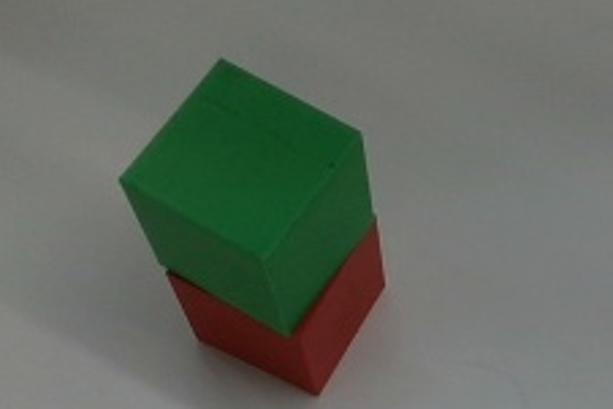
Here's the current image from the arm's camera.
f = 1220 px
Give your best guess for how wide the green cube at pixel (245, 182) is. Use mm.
67 mm
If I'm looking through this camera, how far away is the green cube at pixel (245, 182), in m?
0.339 m
